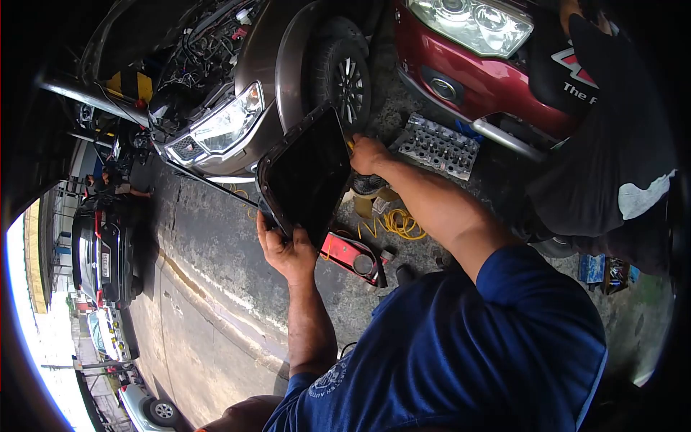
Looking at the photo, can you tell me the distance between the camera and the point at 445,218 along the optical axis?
12.10 inches

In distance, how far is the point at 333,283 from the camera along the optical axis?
153.8cm

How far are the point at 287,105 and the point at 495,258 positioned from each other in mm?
938

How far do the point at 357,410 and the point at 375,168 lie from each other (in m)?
0.41

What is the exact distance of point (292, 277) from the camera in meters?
0.37

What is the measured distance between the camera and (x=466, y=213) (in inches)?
11.09

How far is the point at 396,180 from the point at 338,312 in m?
1.33

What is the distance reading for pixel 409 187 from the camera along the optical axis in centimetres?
37.0

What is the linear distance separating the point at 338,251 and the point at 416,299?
3.429 ft

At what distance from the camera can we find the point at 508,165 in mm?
1172

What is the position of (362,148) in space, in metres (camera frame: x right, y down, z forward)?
(0.034, -0.164, 0.446)

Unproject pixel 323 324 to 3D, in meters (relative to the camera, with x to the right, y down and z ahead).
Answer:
(-0.043, 0.192, 0.400)

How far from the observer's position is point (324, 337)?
15.52 inches

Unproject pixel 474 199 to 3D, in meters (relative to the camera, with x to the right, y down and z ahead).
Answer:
(0.189, -0.039, 0.285)

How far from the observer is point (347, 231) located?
1487 mm

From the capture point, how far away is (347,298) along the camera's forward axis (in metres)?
1.51
